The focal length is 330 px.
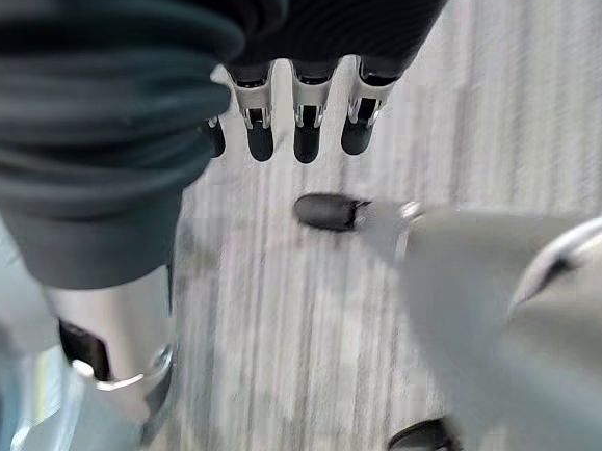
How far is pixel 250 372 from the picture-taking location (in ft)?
2.037

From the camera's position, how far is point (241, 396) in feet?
2.052

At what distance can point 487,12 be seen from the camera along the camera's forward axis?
56.8 centimetres

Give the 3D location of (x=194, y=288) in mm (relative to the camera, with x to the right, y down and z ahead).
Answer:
(-208, 123, 626)

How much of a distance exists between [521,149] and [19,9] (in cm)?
66.6

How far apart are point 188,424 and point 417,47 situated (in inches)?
29.92

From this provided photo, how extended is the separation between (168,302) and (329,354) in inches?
22.58

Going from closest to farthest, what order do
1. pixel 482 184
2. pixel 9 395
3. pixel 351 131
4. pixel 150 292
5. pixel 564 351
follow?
pixel 150 292, pixel 564 351, pixel 351 131, pixel 9 395, pixel 482 184

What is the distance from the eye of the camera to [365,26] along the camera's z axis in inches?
2.85

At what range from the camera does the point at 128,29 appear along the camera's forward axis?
0.136ft

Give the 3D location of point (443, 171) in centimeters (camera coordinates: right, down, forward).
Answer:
(23.8, -9.0, 57.7)

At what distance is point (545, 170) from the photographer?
0.562m

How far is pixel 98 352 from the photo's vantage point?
65 millimetres

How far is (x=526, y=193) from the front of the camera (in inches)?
22.28

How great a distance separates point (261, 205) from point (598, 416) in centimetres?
54.7

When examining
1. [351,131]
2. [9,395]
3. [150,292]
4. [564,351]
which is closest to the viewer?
[150,292]

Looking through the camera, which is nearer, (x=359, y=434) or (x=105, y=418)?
(x=105, y=418)

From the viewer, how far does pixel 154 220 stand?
0.059 meters

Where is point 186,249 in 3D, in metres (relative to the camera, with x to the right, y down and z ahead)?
(-0.223, 0.047, 0.623)

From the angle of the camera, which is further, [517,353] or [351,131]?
[351,131]

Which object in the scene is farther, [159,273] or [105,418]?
[105,418]

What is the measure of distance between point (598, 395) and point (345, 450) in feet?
2.118

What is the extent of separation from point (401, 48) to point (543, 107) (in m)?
0.619
